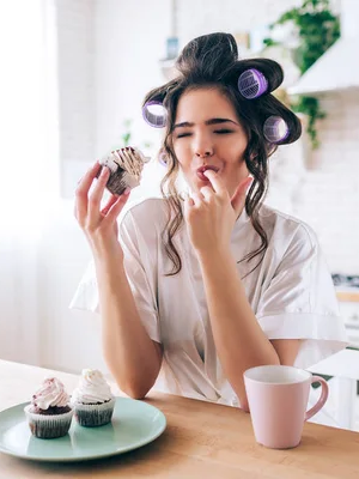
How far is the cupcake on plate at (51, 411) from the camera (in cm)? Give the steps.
Opposite edges: (48, 377), (48, 439)
True size ≈ 10.0 cm
Size in the image = 439 - 377 = 62 px
Focal length ≈ 650 px
Distance from the camera = focal length × true size / size in the image = 650 × 10.0 / 62 = 104.8 cm
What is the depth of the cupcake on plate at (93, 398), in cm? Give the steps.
Opposite edges: (92, 369), (92, 427)
True size ≈ 9.9 cm
Size in the image = 427 - 369 = 58 px
Distance from the camera = focal length × true size / size in the image = 650 × 9.9 / 58 = 110.9 cm
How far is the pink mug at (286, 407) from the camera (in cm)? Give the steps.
Opposite edges: (244, 390), (329, 390)
True size ≈ 13.0 cm
Size in the image = 329 - 244 = 85 px
Distance from the camera = focal length × true size / size in the image = 650 × 13.0 / 85 = 99.4 cm
